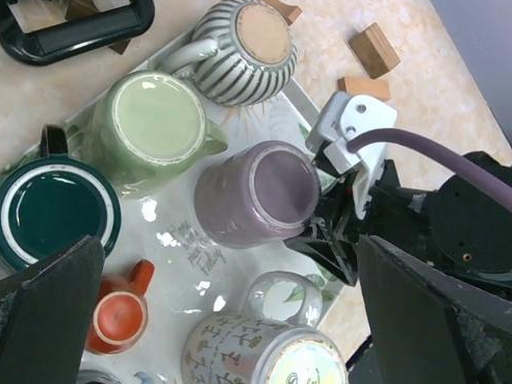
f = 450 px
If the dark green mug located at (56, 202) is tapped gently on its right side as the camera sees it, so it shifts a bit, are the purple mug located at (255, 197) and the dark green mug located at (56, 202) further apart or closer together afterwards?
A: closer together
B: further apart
B

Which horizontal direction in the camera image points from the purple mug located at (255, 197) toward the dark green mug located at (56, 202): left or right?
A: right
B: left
B

